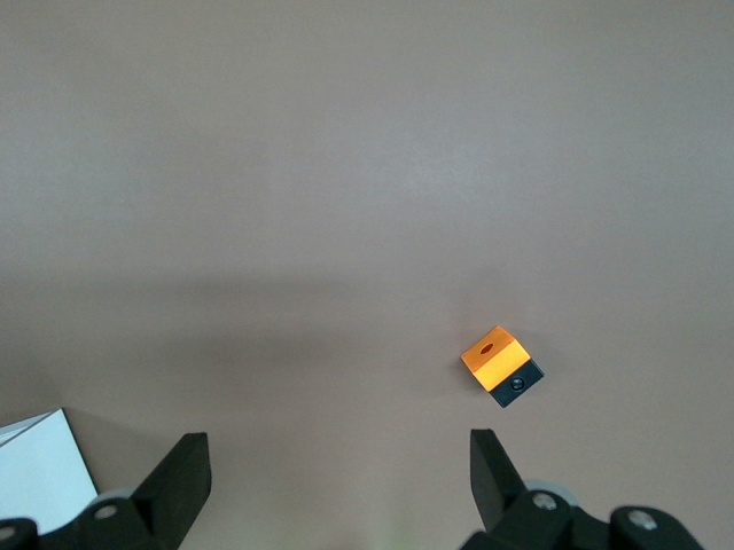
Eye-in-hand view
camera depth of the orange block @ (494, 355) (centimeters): 57.8
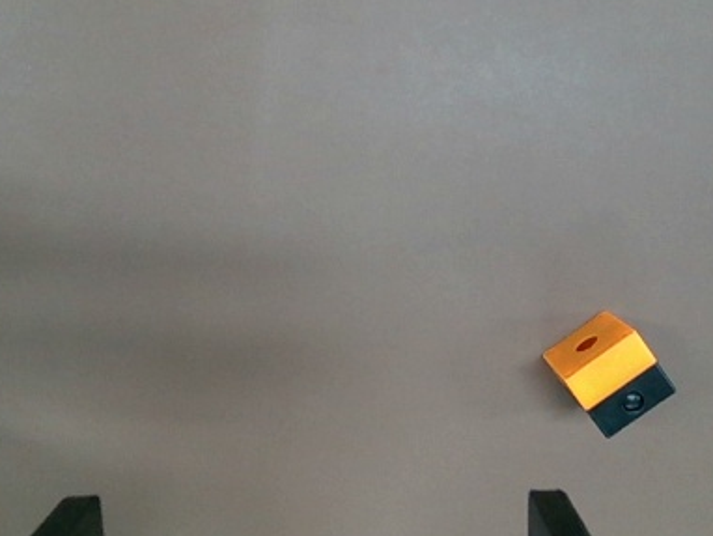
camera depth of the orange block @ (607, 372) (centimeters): 59.4
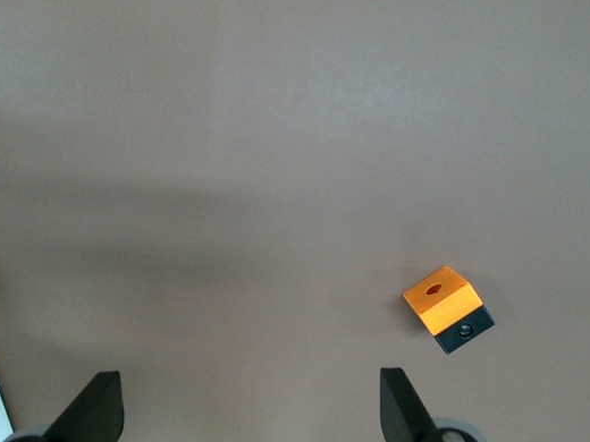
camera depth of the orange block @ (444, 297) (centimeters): 53.4
